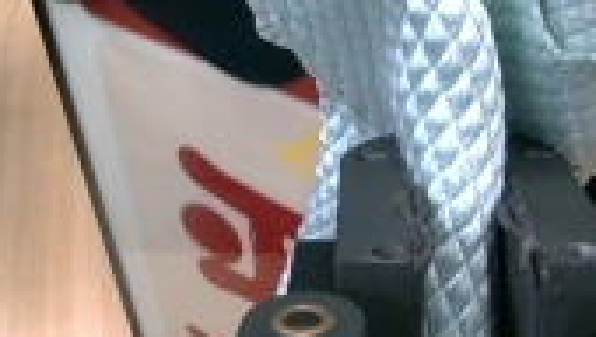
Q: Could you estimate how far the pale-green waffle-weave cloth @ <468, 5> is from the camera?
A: 81 millimetres
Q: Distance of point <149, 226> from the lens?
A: 180 millimetres
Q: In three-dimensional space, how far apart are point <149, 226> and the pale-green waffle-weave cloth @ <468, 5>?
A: 116 millimetres
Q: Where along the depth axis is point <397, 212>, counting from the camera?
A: 83 millimetres
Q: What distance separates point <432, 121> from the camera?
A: 86 millimetres
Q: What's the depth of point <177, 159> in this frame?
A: 157 millimetres
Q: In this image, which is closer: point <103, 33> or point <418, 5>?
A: point <418, 5>
